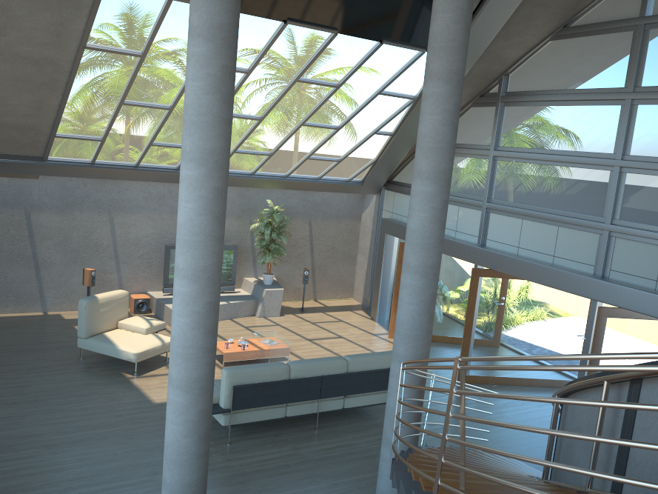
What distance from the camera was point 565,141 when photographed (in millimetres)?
9750

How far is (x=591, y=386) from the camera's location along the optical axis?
4362 millimetres

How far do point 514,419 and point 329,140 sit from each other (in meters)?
5.91

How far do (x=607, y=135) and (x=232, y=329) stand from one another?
7.57 m

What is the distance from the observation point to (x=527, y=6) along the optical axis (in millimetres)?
9172

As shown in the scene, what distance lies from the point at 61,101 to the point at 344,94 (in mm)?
4274

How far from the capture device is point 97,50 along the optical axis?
335 inches

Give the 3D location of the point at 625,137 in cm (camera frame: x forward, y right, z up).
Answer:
(882, 399, 148)

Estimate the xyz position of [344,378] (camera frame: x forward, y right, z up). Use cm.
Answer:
(873, 21, -175)

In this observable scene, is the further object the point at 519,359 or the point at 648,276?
the point at 648,276

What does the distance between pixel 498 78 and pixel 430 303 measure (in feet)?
19.4

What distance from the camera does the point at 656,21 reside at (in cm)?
845

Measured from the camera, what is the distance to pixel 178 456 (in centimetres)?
543

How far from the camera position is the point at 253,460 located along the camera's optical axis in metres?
7.66

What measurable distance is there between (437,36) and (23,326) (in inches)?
365

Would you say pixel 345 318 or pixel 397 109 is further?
pixel 345 318

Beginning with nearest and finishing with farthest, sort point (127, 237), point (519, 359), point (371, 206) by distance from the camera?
point (519, 359), point (127, 237), point (371, 206)

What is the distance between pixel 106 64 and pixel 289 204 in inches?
264

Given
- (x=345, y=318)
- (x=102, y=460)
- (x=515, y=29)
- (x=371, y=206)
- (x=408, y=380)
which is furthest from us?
(x=371, y=206)

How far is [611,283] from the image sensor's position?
8708mm

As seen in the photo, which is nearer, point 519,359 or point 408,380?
point 519,359

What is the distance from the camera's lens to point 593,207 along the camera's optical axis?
9296mm

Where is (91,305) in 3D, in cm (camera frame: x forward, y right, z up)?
(1021, -368, -91)
